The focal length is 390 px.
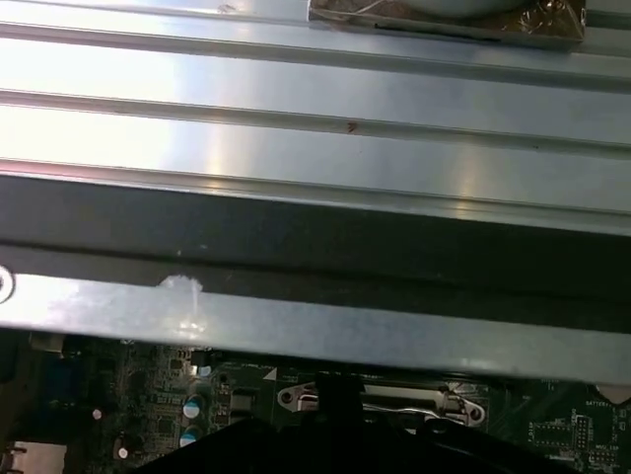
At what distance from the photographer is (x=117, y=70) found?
0.226 metres

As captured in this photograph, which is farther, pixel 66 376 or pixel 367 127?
pixel 367 127

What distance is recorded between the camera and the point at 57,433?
6.81 inches

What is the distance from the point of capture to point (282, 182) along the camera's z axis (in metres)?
0.229

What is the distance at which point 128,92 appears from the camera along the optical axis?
22.6cm

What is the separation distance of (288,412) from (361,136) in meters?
0.157

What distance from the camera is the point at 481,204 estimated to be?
23.0cm

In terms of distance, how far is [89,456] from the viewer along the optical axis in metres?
0.191

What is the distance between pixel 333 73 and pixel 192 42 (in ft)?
0.280

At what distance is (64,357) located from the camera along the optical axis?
192mm

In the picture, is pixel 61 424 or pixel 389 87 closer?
pixel 61 424

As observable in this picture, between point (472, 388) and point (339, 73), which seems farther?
point (339, 73)

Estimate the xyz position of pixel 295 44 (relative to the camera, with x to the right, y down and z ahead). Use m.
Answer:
(-0.012, -0.117, 0.231)

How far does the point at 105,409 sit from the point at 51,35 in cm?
21.0

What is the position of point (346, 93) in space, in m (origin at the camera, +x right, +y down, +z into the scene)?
(0.018, -0.088, 0.231)

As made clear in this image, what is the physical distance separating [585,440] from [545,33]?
225 millimetres

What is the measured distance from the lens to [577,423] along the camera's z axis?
19.7 cm

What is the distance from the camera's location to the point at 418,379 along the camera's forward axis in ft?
0.642

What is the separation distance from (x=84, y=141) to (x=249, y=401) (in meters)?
0.172

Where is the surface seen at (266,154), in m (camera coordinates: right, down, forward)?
(-0.029, -0.051, 0.229)

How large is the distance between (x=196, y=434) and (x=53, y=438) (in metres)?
0.061
